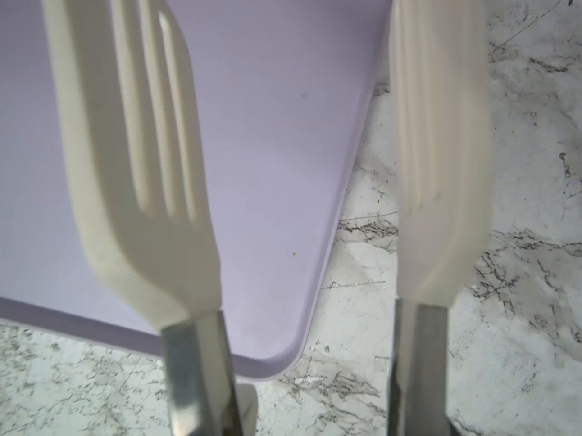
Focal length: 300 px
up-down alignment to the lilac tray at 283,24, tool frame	up: 10.8 centimeters
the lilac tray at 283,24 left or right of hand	left
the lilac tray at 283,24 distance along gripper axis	17.8 centimeters
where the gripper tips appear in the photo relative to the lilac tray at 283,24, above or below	below
